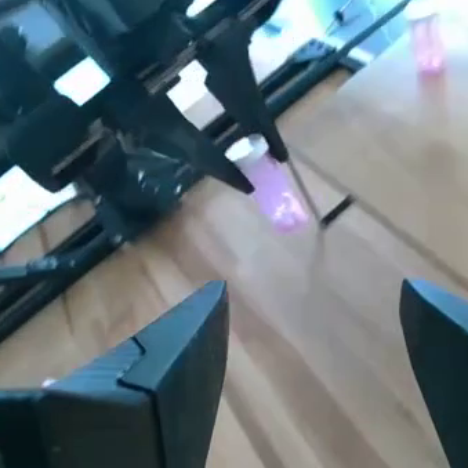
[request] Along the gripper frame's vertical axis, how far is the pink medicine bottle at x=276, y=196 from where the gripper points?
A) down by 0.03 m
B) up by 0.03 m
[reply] A)
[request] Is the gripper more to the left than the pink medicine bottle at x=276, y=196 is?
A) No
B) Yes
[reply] A)
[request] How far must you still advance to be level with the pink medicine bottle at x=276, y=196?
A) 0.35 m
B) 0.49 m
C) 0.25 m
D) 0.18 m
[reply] D)
